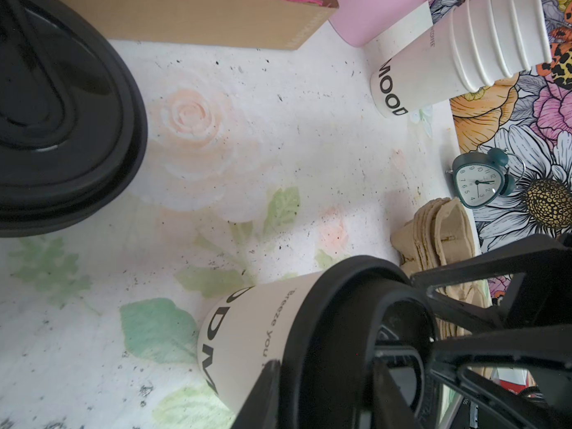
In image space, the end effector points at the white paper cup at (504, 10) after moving up.
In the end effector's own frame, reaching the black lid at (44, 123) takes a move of 4.0 inches left, 2.8 inches up and 1.7 inches forward.
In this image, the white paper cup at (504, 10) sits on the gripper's right.
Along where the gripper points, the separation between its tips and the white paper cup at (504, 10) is 9.5 inches.
